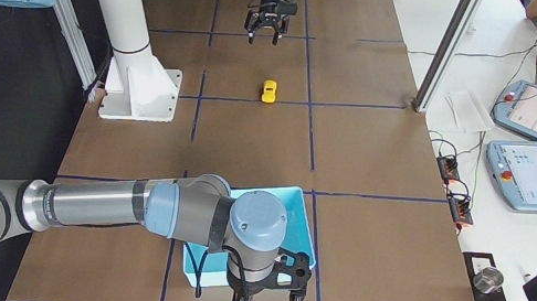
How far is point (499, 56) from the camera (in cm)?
179.6
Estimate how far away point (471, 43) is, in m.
1.85
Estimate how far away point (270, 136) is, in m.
1.37
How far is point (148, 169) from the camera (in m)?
1.29
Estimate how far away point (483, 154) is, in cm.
145.6
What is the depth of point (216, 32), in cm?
170.9
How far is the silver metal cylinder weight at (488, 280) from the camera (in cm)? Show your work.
Real size ~ 8.1 cm
Edge pixels: (473, 280), (503, 280)
Size in the image = 503 - 473 = 30 px
Focal length ~ 410 px
Distance from the camera = focal length * real size / size in the image = 410 * 8.1 / 30 = 110.7 cm
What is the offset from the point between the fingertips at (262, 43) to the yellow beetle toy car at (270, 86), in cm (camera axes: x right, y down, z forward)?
3.2, 12.8, 7.0
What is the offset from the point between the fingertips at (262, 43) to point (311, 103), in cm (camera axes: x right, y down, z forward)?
17.8, 18.8, 6.8
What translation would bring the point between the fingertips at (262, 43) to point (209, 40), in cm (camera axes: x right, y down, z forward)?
-20.1, -12.6, 29.3
